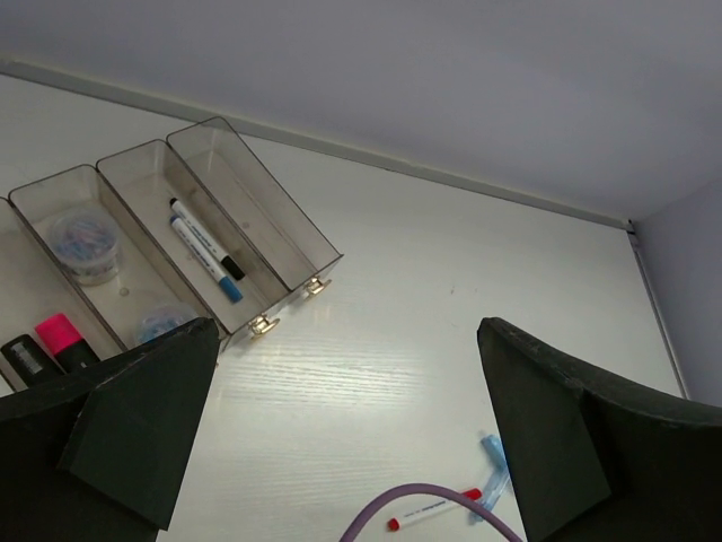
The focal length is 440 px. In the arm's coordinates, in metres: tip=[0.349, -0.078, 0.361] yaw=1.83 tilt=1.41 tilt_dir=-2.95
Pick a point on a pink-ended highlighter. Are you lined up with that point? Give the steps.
Pink-ended highlighter: at (59, 333)
Spot straight below the gripper: (217, 454)
Error right in the picture ≈ -0.156 m
Error up in the picture ≈ 0.091 m
Picture right, in the arm's axes = (cos(yaw), sin(yaw)) = (cos(1.83), sin(1.83)) = (-0.256, 0.967)
Picture up, in the arm's axes = (-sin(yaw), cos(yaw)) = (-0.967, -0.256)
Move = error right · picture right + error up · picture up = -0.156 · (-0.256, 0.967) + 0.091 · (-0.967, -0.256) = (-0.048, -0.174) m
New position = tip + move = (0.349, -0.078) + (-0.048, -0.174) = (0.301, -0.252) m
Distance to move = √((-0.048)² + (-0.174)²) = 0.180 m
Lined up (within 0.02 m)? 0.180 ≥ 0.02, so no
